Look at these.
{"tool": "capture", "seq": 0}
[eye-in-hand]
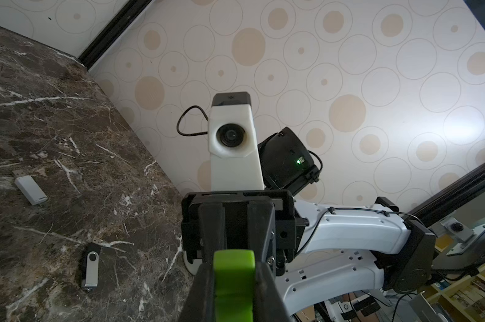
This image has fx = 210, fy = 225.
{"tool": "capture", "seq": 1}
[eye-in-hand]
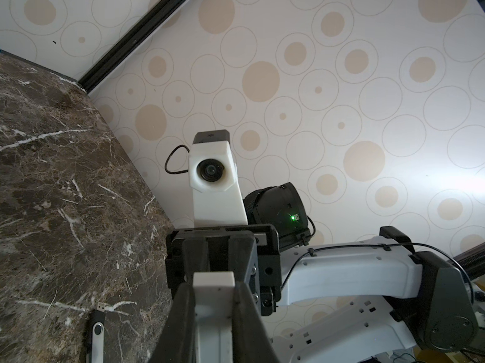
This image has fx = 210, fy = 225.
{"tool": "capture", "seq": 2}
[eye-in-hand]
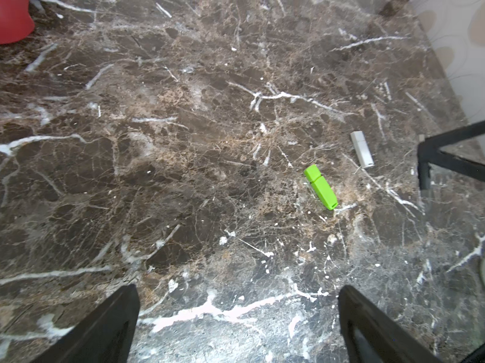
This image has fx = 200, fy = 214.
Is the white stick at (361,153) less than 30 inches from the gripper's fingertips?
Yes
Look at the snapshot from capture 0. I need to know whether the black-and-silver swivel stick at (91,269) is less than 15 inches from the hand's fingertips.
Yes
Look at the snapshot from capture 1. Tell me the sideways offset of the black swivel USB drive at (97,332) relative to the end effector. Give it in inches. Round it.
6 inches to the left
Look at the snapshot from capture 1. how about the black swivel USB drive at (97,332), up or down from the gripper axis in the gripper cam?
Down
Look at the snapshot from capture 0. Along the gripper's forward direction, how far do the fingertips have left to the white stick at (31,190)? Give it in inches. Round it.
Around 7 inches
